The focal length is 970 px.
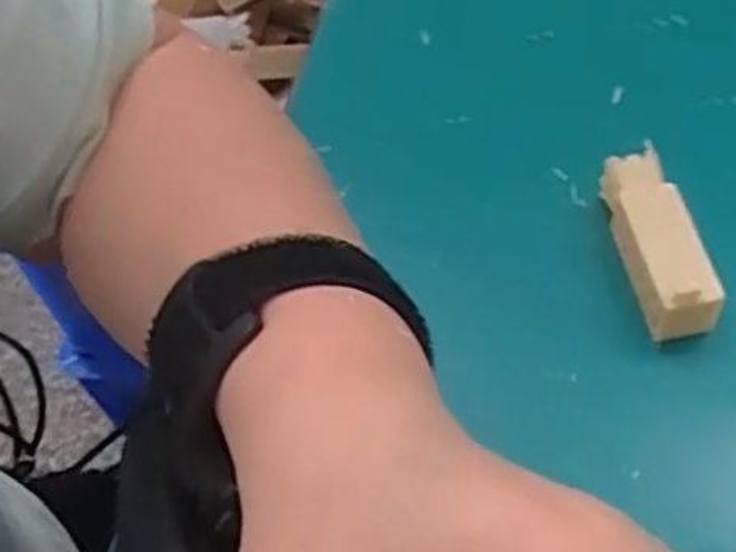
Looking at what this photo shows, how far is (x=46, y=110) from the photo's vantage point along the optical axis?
27.0 cm

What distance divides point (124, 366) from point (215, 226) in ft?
1.987

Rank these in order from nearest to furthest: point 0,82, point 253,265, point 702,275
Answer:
point 253,265, point 0,82, point 702,275

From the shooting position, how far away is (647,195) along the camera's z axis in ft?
1.021

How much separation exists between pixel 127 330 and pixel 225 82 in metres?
0.084

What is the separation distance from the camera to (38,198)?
0.955ft

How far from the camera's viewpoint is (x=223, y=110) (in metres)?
0.300

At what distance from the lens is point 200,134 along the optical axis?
292 mm

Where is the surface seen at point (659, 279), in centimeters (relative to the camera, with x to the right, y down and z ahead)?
(8.8, 0.1, 29.3)

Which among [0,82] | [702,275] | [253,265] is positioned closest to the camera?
[253,265]

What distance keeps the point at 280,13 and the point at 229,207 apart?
36.8 cm

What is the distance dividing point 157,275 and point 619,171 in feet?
0.498

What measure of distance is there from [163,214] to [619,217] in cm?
14.6

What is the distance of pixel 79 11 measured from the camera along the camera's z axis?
282mm

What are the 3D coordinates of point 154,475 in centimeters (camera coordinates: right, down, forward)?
(-5.2, 4.9, 24.0)

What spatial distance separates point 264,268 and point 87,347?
654 mm

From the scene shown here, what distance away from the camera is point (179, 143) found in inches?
11.41

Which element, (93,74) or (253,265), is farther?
(93,74)

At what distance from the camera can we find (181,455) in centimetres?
23.3

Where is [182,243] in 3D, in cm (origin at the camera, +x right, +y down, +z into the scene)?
(-5.1, -0.9, 27.1)

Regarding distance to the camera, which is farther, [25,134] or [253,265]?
[25,134]

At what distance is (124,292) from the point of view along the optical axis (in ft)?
0.962

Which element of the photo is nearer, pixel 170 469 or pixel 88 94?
pixel 170 469
